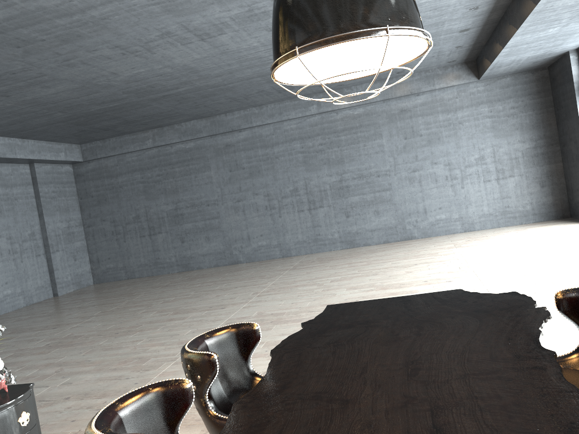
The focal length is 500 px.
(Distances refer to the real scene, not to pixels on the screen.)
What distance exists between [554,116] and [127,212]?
39.9ft

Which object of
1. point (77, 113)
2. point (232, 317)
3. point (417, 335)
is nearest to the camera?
point (417, 335)

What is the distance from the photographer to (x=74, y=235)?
600 inches

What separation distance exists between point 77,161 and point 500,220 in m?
12.3

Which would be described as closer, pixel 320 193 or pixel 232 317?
pixel 232 317

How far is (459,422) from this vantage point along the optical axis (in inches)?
61.3

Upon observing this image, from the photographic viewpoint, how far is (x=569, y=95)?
1129 cm

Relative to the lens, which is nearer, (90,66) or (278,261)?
(90,66)

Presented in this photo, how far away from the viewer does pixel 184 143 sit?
14.8 m

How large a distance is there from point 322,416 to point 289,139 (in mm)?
12614

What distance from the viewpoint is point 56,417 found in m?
4.75

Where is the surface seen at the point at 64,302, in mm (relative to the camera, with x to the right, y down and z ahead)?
(-5706, 2298, 12697)

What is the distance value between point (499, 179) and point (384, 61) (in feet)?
39.0

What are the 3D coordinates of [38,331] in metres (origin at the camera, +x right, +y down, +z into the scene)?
(-4.66, 2.23, 9.29)

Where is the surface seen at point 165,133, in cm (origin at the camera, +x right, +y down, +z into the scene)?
(-362, -231, 1470)

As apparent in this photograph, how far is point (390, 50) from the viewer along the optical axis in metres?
2.11

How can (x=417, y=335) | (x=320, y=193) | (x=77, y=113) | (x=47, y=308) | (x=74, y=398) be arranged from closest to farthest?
(x=417, y=335) → (x=74, y=398) → (x=77, y=113) → (x=47, y=308) → (x=320, y=193)

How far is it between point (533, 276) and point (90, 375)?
6.07 meters

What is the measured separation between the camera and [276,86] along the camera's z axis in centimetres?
1194

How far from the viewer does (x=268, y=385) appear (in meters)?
2.15

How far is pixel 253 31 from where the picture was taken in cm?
783

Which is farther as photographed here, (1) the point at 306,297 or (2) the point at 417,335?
(1) the point at 306,297

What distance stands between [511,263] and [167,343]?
564 cm
